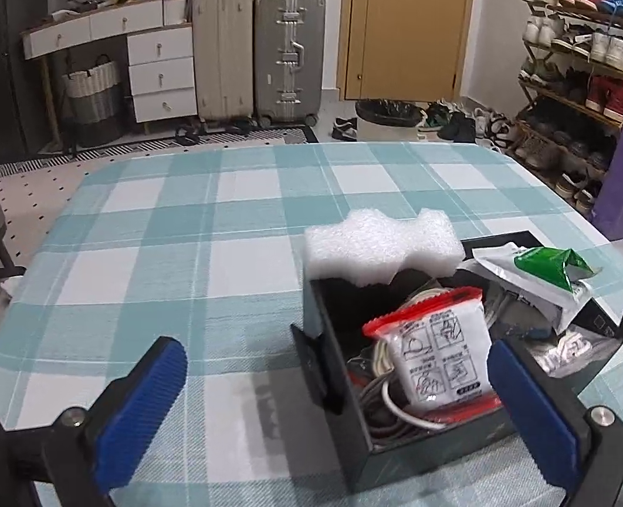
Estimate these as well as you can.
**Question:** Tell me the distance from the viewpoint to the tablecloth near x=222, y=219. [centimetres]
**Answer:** The camera sees the tablecloth near x=222, y=219 at a depth of 36.4 cm.

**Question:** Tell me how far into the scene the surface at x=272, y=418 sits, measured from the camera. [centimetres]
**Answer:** From the viewpoint of this photo, the surface at x=272, y=418 is 20.2 cm away.

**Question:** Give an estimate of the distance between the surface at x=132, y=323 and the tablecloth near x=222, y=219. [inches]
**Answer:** The distance from the surface at x=132, y=323 to the tablecloth near x=222, y=219 is 6.0 in.

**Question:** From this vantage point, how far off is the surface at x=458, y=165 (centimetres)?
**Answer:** In camera coordinates, the surface at x=458, y=165 has a depth of 50.9 cm.

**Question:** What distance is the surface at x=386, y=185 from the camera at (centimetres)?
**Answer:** The distance between the lens and the surface at x=386, y=185 is 44.5 cm.

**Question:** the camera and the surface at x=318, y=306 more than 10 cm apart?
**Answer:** yes

